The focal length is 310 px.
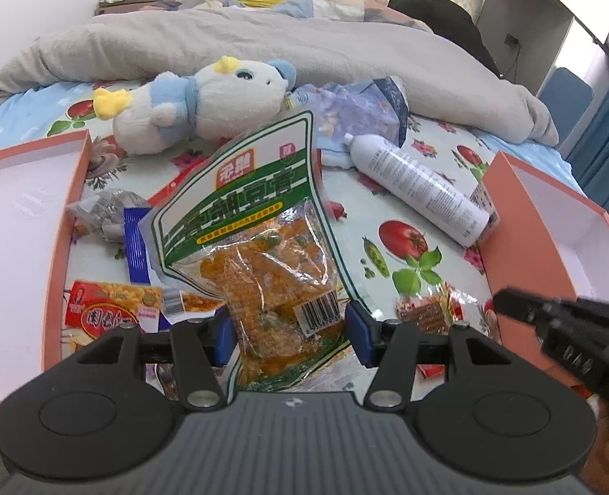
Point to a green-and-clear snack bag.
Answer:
(261,240)

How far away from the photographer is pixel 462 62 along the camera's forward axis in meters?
0.721

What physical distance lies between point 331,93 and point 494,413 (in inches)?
17.27

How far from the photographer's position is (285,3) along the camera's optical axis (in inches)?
30.38

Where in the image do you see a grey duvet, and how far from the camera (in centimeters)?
[254,45], 51.0 centimeters

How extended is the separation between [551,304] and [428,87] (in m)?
0.610

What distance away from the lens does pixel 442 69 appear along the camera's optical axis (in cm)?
66.0

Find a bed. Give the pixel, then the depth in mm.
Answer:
(452, 268), 354 mm

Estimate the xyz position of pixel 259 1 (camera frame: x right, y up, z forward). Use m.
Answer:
(-0.208, 1.181, 1.122)

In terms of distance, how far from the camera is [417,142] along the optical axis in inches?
21.20

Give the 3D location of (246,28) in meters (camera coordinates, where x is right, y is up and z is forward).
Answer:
(-0.131, 0.502, 0.568)

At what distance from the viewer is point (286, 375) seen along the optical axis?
136 mm

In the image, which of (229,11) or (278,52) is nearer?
(278,52)

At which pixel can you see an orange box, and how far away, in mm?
[522, 232], 298 mm

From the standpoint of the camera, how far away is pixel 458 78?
2.153ft

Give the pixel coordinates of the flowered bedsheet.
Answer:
[392,213]

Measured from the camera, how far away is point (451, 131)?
2.033 ft

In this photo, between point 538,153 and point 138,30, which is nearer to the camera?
point 138,30

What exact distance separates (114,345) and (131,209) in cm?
20.7

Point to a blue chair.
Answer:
[568,96]

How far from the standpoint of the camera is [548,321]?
0.130 metres

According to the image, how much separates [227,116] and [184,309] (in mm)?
218
